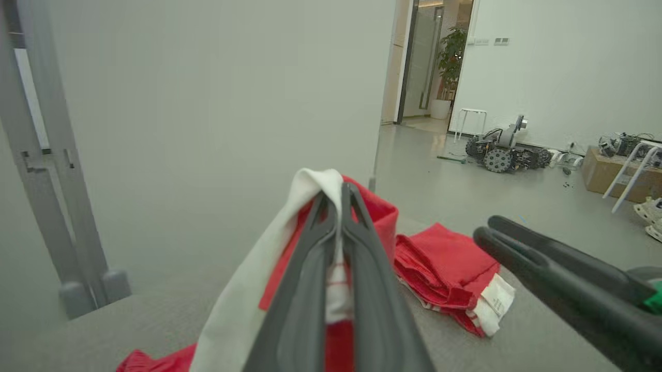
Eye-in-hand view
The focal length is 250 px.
How much distance separates the camera from point <578, 227> in meters? Tell me briefly.
=> Close to 1.466 m.
Could you check which is nearer to the camera, point <435, 254> or point <334, 21>? Answer in a sentence.
=> Point <435, 254> is closer.
need distance point <578, 227> to point <334, 21>
Use meters. Tell me briefly.
=> Estimated: 1.815 m.
Of point <530, 44> and point <318, 37>, which one is farther from the camera? Tell me briefly.
=> Point <530, 44>, by depth.
What distance separates point <539, 133> from the camera in meters? Answer in a sentence.
=> Point <539, 133> sits about 2.832 m away.
How far apart are point <435, 254> and point <170, 256> in real space, point to point in meters? Tell me briefly.
=> Close to 0.607 m.
I need the actual distance from point <530, 44> to point <539, 133>, not the on-screen one. Use meters. Answer in a sentence.
=> I get 0.997 m.
